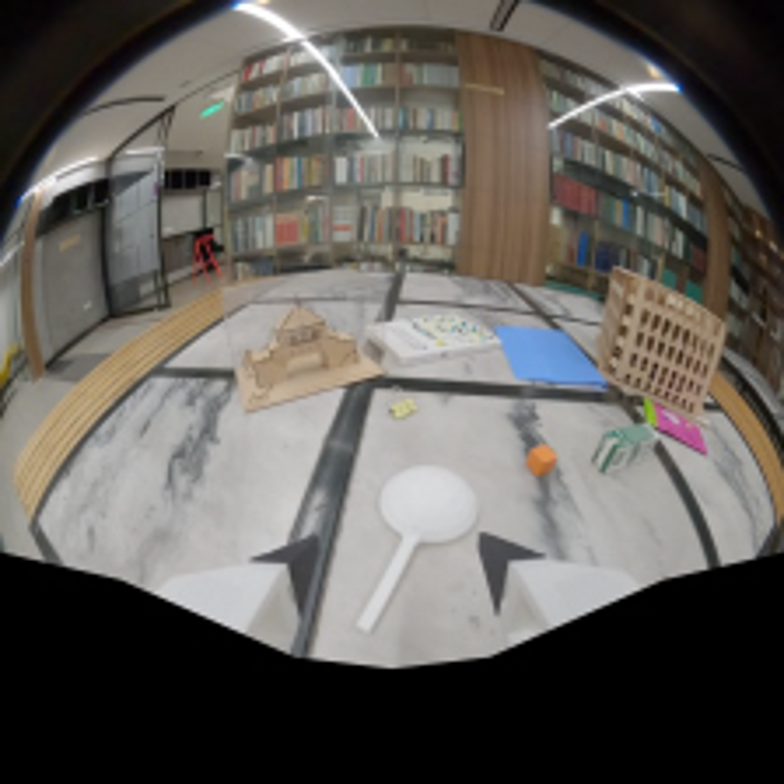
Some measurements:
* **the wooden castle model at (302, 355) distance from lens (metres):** 0.564
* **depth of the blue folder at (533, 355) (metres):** 0.691
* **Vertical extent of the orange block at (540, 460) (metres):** 0.031
